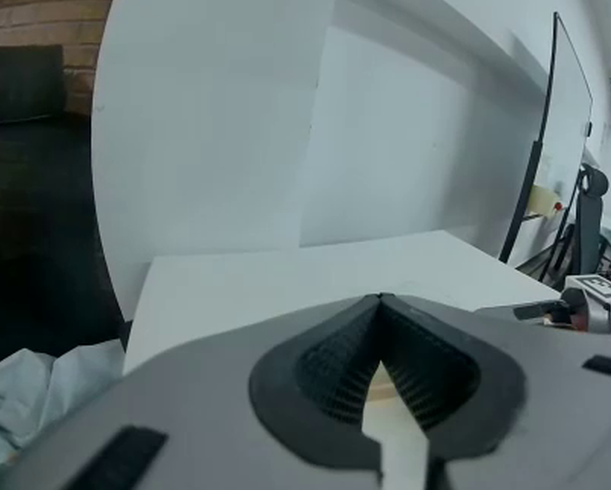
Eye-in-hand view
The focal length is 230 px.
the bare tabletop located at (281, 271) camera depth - 45 centimeters.
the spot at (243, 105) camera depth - 36 centimeters.
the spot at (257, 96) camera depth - 36 centimeters.
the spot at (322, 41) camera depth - 33 centimeters.
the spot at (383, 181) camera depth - 72 centimeters.
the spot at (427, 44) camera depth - 50 centimeters.
